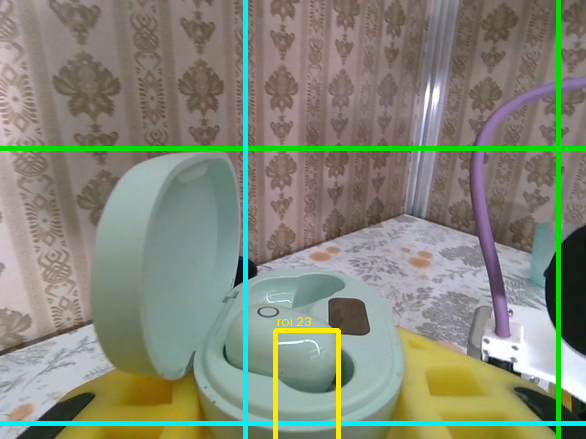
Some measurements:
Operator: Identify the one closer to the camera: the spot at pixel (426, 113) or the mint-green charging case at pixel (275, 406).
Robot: mint-green charging case at pixel (275, 406)
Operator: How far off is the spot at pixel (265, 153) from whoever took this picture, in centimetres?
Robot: 59.3
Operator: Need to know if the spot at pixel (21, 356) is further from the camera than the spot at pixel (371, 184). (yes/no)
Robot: No
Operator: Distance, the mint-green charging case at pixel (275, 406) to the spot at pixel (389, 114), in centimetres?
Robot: 80.0
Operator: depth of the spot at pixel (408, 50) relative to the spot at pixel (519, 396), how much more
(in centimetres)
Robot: 70.3
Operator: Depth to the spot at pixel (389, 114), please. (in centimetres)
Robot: 78.1
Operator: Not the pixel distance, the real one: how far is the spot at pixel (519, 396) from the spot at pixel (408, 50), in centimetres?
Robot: 83.2
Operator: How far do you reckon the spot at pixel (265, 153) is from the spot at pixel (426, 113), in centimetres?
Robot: 45.9
